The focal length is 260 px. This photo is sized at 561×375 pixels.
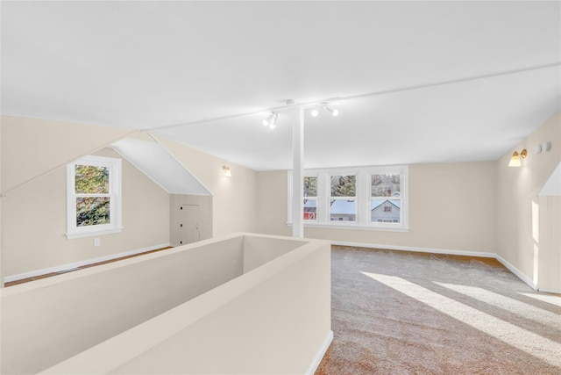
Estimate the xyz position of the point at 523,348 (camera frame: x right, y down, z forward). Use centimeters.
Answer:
(202, 133, 219)

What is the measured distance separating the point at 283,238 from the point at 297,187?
0.71 m

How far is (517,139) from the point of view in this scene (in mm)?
3805

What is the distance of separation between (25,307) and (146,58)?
1593 mm

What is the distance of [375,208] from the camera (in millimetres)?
5809

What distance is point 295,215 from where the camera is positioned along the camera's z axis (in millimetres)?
3000

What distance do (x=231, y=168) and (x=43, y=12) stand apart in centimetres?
461

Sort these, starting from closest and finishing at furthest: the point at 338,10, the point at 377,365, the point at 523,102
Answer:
1. the point at 338,10
2. the point at 377,365
3. the point at 523,102

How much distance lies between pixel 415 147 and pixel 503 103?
1.63m

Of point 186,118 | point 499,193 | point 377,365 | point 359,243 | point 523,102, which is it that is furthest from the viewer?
point 359,243

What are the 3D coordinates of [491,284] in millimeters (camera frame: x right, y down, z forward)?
(2870, 1313, 3598)

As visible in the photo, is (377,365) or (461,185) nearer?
(377,365)

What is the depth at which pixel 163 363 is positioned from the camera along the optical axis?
741 mm

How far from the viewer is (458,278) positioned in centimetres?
382

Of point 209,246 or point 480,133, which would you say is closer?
point 209,246

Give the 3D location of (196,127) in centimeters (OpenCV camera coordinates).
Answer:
(-123, -88, 390)

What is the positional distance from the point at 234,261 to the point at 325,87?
1.83 meters

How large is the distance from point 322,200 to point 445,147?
9.05ft

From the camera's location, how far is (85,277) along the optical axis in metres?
1.40

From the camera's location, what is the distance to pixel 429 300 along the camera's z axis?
10.2 feet

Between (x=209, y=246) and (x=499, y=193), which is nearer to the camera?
(x=209, y=246)

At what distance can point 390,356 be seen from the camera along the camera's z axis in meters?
2.10

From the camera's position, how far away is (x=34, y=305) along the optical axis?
120 cm
